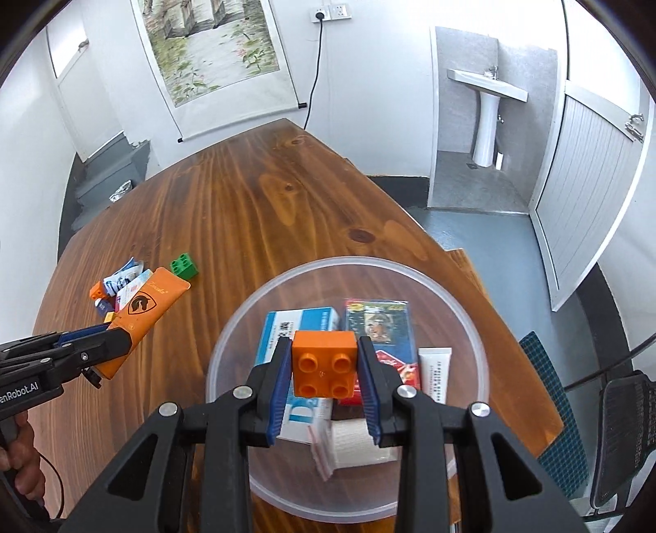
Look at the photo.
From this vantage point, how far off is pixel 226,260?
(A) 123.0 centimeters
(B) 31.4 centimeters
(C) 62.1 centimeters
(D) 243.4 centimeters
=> (B) 31.4 centimeters
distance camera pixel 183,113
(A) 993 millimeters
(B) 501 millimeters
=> (A) 993 millimeters
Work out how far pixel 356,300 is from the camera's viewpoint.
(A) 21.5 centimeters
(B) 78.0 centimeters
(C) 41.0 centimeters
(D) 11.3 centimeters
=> (A) 21.5 centimeters
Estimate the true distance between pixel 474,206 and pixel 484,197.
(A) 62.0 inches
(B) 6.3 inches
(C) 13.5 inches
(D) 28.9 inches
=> (B) 6.3 inches
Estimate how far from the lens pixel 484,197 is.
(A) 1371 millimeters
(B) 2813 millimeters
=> (A) 1371 millimeters
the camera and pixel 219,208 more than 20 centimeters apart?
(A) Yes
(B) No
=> (A) Yes
